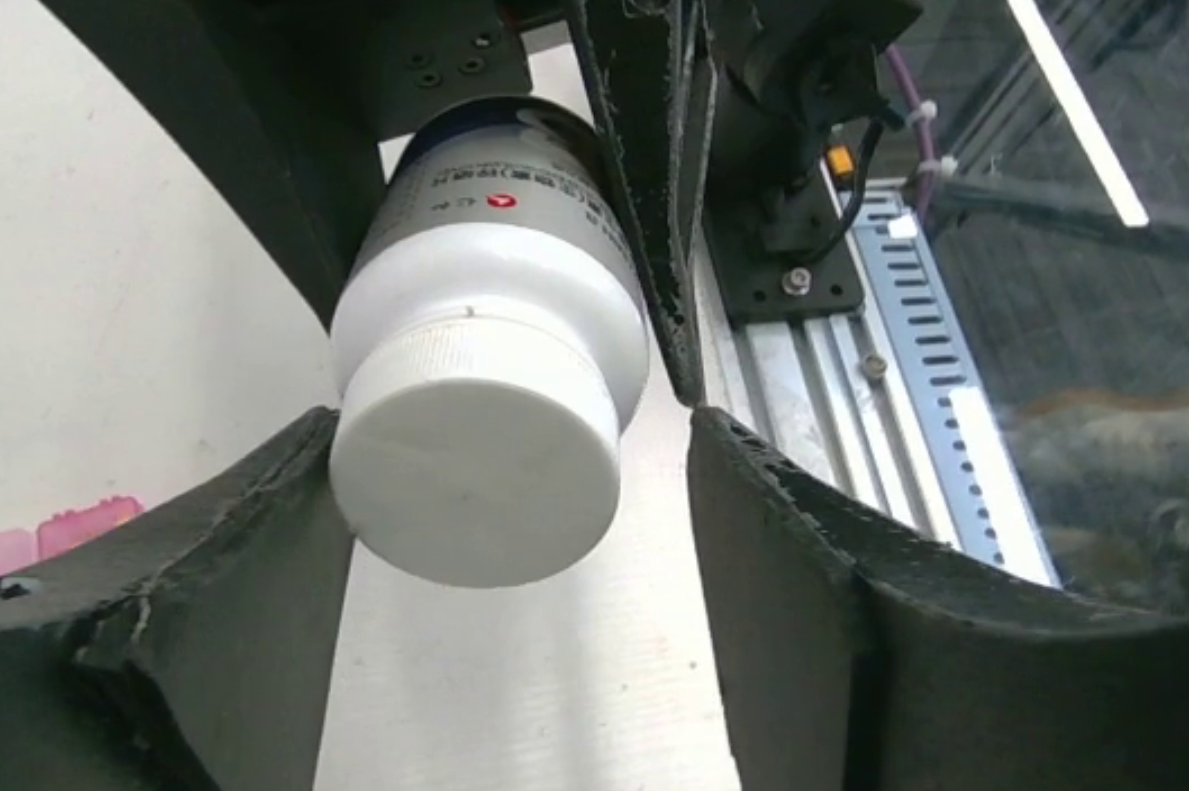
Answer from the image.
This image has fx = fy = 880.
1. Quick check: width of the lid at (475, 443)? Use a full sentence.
The estimated width of the lid at (475, 443) is 0.036 metres.
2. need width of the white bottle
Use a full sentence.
Width-wise, the white bottle comes in at 0.048 metres.
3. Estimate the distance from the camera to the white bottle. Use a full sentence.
From where the picture was taken, the white bottle is about 0.115 metres away.
